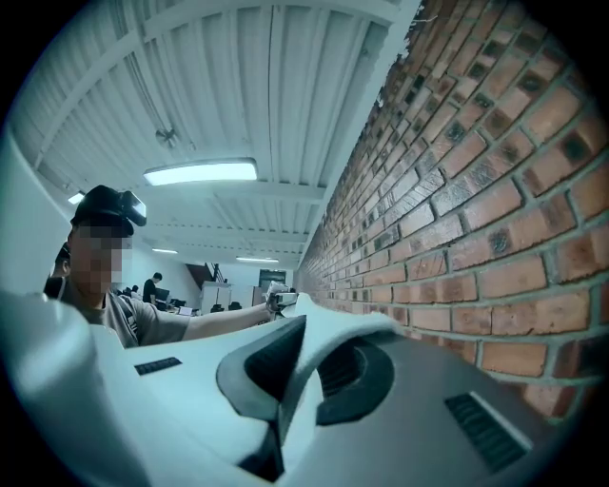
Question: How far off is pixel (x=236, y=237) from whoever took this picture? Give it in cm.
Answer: 308.5cm.

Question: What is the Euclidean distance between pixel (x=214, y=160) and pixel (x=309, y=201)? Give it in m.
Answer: 1.120m.

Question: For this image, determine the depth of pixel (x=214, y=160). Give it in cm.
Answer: 88.9cm.

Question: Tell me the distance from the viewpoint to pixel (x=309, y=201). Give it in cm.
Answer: 172.7cm.

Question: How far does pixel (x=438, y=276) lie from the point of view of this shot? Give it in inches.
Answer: 9.5in.

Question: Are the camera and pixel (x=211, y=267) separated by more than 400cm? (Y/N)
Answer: Y.

